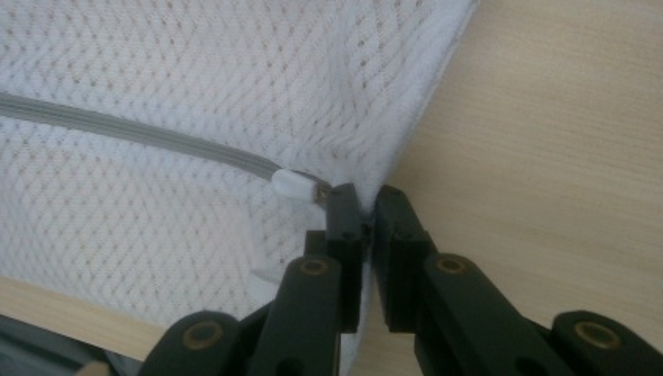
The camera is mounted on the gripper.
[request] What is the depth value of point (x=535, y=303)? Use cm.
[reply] The depth is 14.4 cm.
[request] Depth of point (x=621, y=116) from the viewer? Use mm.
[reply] Looks like 125 mm.
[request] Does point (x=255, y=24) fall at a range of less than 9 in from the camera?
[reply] Yes.
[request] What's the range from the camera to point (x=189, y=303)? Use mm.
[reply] About 164 mm from the camera.
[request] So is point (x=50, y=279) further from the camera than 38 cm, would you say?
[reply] No.
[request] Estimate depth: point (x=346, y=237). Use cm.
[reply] 7.9 cm from the camera.
